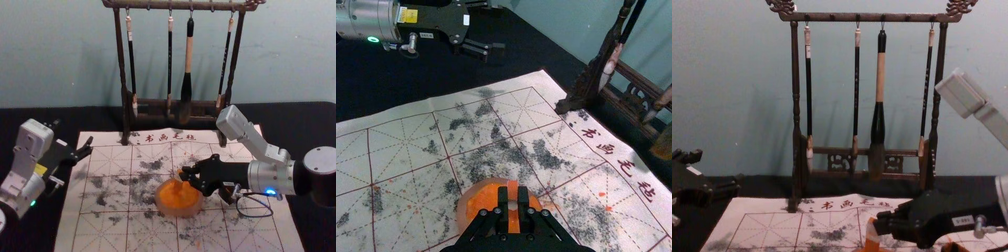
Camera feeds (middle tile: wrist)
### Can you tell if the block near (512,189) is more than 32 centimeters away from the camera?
No

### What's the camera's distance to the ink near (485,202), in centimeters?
The ink near (485,202) sits about 23.3 centimeters away.

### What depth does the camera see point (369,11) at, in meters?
Approximately 0.262 meters.

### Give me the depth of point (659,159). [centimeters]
29.7 centimeters or so.

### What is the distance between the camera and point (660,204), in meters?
It's 0.252 meters away.

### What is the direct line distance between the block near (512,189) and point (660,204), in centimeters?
I get 21.6 centimeters.

